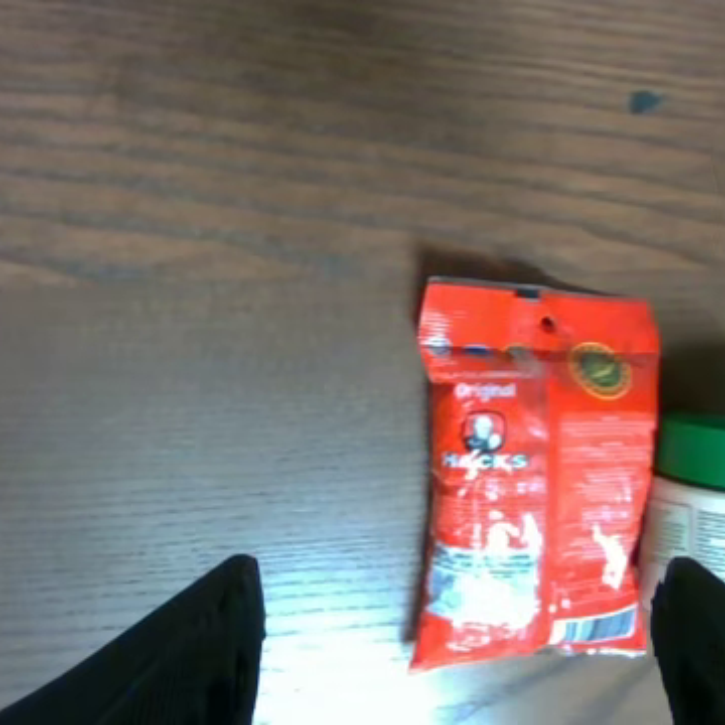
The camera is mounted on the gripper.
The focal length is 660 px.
Edge to edge, the red foil snack pouch at column 540, row 355 spans 92 mm.
The longest side of the red foil snack pouch at column 540, row 355 is approximately 152 mm.
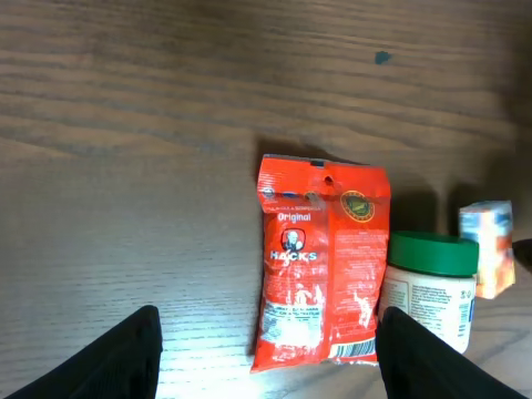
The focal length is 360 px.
Edge to edge, the green lid spans 28 mm.
